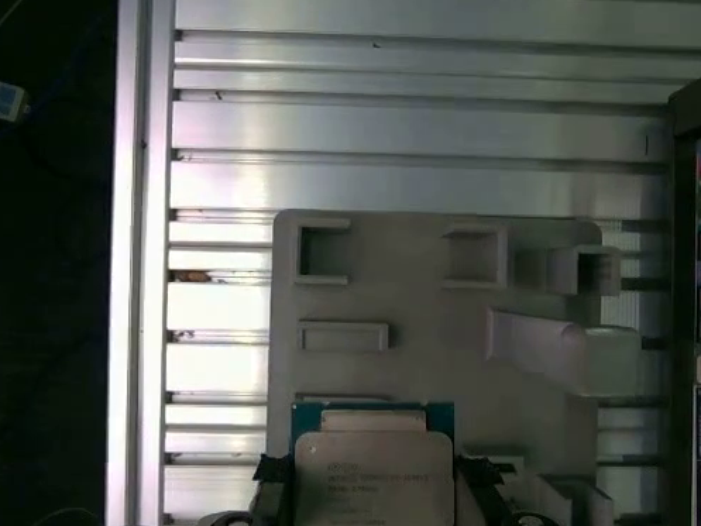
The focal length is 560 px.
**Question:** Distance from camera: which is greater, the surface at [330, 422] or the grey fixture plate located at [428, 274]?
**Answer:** The grey fixture plate located at [428, 274].

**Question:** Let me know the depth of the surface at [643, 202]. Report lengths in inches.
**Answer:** 15.0 inches.

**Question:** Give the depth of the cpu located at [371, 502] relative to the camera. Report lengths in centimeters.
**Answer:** 14.3 centimeters.

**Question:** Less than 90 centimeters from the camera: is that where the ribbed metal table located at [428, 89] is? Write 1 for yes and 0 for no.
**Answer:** 1

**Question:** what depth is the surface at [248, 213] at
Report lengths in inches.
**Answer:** 14.5 inches.

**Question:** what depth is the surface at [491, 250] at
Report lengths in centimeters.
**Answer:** 34.0 centimeters.

